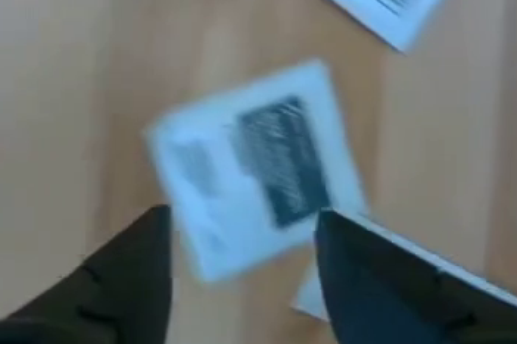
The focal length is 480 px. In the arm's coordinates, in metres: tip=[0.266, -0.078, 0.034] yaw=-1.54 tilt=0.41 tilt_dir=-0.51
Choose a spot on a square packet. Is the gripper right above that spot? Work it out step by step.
Square packet: pixel (257, 165)
Where the gripper would land: (218, 211)
Offset right in the picture ≈ 0.011 m
Offset up in the picture ≈ 0.014 m
Picture right, in the arm's axes = (cos(yaw), sin(yaw)) = (cos(-1.54), sin(-1.54)) = (0.031, -1.000)
Picture up, in the arm's axes = (-sin(yaw), cos(yaw)) = (1.000, 0.031)
Move = offset right × picture right + offset up × picture up = 0.011 × (0.031, -1.000) + 0.014 × (1.000, 0.031) = (0.014, -0.011) m
Target = tip + move = (0.266, -0.078) + (0.014, -0.011) = (0.280, -0.089) m
Length of the move = √(0.014² + (-0.011)²) = 0.018 m
Lined up (within 0.02 m)? 0.018 < 0.02, so yes
